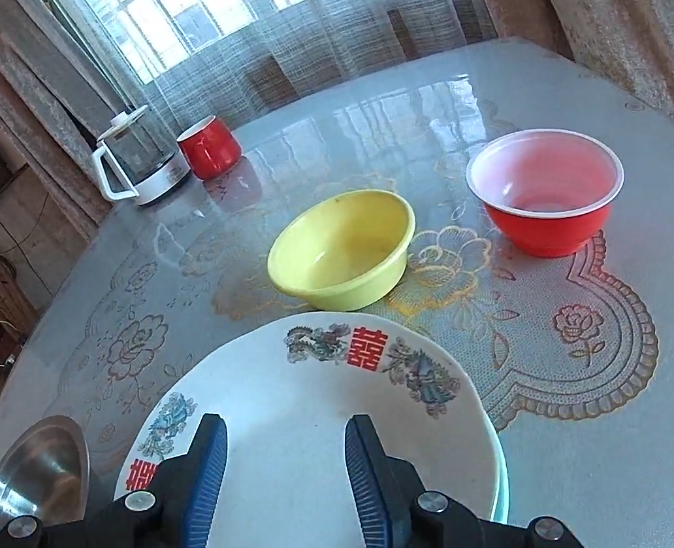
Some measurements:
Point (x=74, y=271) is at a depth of 65 cm.
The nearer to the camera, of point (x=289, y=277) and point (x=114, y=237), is point (x=289, y=277).
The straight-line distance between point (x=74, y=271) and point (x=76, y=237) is 94 cm.
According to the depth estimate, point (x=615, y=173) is 21 cm from the camera.
